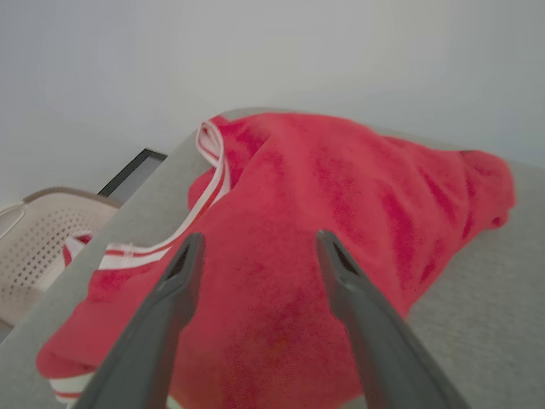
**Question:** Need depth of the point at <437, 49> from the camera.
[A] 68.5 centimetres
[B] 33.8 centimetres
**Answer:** [B]

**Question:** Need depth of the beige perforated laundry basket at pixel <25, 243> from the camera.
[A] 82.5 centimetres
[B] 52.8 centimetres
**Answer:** [B]

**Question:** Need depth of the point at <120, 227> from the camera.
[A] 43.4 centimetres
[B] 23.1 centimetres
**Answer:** [B]

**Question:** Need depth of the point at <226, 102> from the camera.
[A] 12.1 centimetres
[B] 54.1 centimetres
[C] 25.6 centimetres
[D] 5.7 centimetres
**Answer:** [B]

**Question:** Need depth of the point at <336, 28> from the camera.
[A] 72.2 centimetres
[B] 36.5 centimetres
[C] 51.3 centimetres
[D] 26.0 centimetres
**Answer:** [B]

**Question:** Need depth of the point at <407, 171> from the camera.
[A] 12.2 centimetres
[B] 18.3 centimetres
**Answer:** [B]

